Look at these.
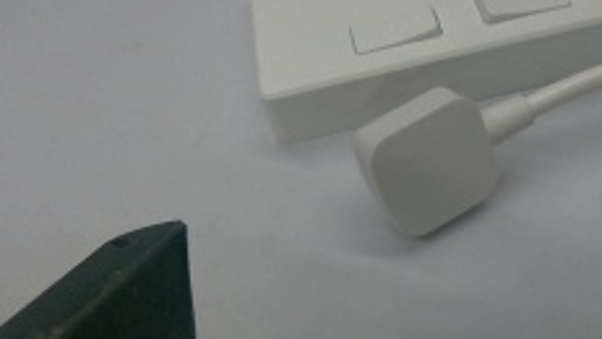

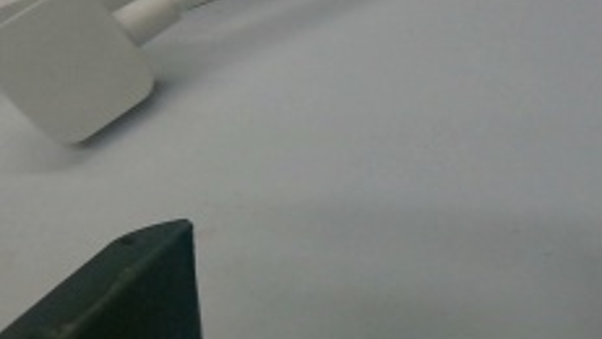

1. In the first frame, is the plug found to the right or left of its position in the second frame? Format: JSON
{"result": "right"}
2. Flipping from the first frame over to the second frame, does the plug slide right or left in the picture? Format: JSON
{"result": "left"}
